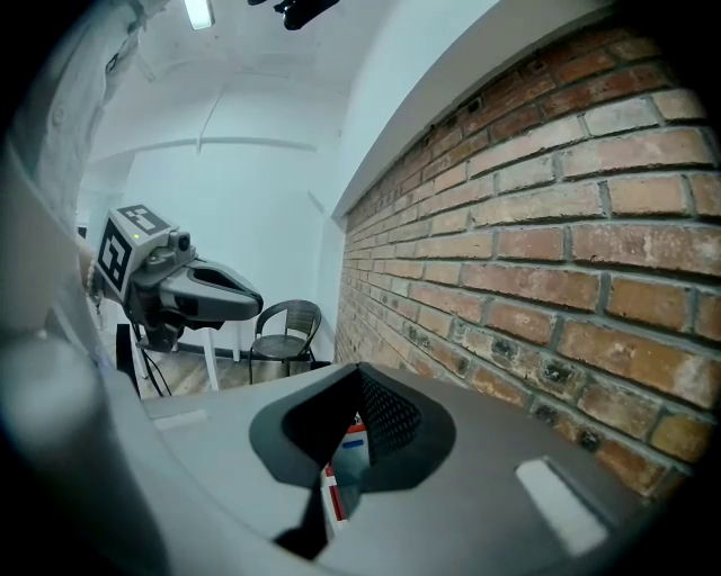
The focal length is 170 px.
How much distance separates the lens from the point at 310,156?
1.359m

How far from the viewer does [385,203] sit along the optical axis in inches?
27.56

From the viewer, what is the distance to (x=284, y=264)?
4.634ft

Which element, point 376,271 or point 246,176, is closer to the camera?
point 376,271

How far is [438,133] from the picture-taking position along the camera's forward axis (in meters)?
0.371

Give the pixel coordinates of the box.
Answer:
(352, 441)

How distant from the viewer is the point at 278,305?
1386mm

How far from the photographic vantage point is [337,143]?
140.9 cm

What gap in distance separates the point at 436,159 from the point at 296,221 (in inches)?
50.82

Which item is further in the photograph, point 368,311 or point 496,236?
point 368,311

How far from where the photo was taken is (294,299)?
4.736 ft

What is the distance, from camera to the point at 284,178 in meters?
1.325

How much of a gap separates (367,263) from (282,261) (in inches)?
36.12

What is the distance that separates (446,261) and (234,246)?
1627mm

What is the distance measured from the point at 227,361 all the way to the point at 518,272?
2.045 meters

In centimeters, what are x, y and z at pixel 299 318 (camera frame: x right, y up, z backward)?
(-52.9, -30.6, -137.7)

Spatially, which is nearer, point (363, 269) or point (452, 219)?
point (452, 219)

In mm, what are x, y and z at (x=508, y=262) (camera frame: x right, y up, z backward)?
(239, 33, -225)
